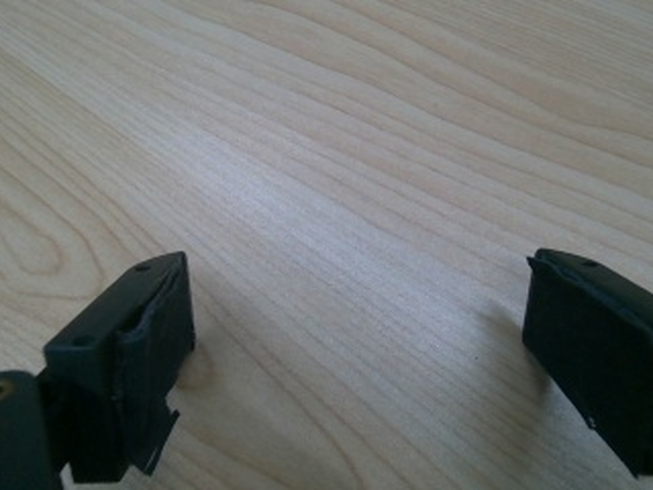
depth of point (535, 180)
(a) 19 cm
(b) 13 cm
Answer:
b
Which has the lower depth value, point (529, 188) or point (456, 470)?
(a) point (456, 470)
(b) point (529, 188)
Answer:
a
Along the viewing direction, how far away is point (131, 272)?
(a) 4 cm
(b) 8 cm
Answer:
b
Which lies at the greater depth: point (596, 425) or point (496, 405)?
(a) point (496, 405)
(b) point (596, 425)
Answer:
a
